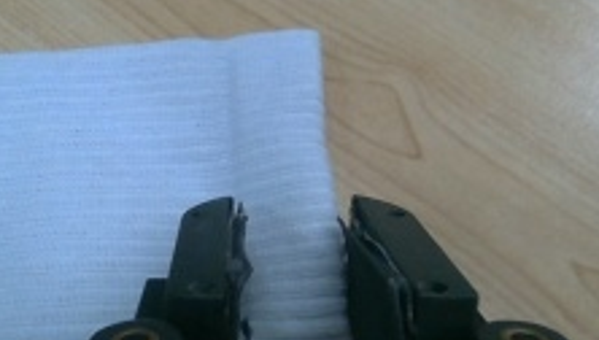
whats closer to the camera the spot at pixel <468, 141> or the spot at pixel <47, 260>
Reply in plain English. Looking at the spot at pixel <468, 141> and the spot at pixel <47, 260>, what sits nearer the lens is the spot at pixel <47, 260>.
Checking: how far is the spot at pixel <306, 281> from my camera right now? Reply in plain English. Along the camera's viewing axis, the spot at pixel <306, 281> is 93 mm out.
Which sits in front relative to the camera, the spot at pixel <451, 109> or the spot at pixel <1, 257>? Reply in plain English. Comparing how far the spot at pixel <451, 109> and the spot at pixel <1, 257> are from the camera, the nearer is the spot at pixel <1, 257>.
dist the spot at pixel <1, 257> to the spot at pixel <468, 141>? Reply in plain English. As the crow flies, the spot at pixel <1, 257> to the spot at pixel <468, 141> is 102 mm.
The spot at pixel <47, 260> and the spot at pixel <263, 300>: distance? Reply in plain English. The 3D distance between the spot at pixel <47, 260> and the spot at pixel <263, 300> comes to 49 mm.
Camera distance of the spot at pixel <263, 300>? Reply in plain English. The spot at pixel <263, 300> has a depth from the camera of 92 mm.
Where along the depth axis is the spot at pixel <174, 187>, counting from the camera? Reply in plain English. As far as I can tell, the spot at pixel <174, 187> is 104 mm from the camera.
